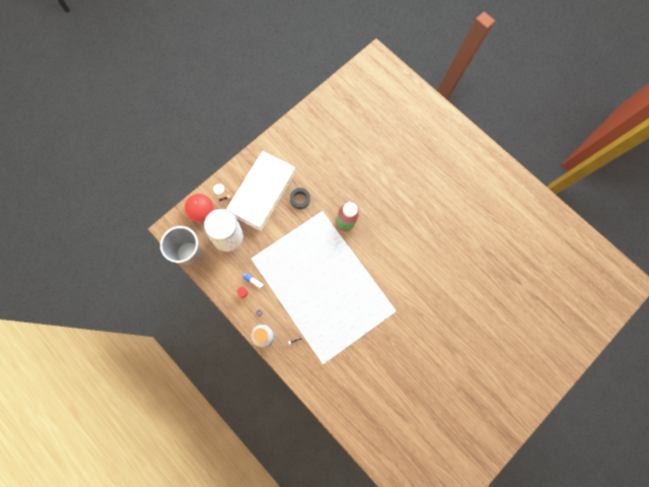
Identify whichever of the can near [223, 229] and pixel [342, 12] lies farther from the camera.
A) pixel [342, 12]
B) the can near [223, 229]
A

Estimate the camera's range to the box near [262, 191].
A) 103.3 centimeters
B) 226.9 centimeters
A

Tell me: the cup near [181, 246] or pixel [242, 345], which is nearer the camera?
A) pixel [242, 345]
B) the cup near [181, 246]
B

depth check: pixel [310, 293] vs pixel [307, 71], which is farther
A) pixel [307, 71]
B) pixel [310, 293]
A

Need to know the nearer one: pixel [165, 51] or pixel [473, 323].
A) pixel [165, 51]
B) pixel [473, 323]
B

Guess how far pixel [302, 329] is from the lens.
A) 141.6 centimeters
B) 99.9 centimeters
B

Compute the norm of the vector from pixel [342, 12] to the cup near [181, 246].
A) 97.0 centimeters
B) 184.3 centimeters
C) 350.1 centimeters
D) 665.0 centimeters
B

